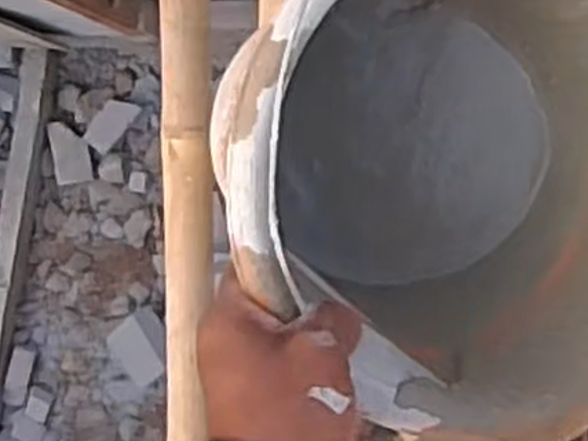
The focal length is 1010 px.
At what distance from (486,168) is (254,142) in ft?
0.740

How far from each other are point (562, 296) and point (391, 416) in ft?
0.449

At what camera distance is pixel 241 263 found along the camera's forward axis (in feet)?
1.423

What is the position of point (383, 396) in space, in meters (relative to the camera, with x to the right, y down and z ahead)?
(0.041, 0.081, 0.476)

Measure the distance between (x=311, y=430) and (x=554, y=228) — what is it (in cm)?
24.8

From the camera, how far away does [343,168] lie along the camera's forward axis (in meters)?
0.599

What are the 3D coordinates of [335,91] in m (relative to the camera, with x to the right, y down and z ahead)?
(0.024, -0.075, 0.593)

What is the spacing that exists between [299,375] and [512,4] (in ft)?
0.850

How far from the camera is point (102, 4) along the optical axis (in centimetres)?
251.5

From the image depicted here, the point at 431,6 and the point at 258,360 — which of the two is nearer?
the point at 258,360

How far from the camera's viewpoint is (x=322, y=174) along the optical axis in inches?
23.50

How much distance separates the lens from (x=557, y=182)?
0.598 meters

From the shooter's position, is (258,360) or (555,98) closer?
(258,360)

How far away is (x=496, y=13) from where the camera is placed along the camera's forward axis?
22.39 inches

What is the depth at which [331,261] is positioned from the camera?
1.970 feet

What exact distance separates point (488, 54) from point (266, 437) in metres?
0.296

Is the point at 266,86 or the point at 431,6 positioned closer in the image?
the point at 266,86

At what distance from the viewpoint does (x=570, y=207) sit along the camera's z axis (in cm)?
58.6

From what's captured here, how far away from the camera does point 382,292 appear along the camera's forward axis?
612mm

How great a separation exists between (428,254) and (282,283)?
0.189 m

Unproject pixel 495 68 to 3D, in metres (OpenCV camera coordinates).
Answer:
(0.115, -0.088, 0.598)
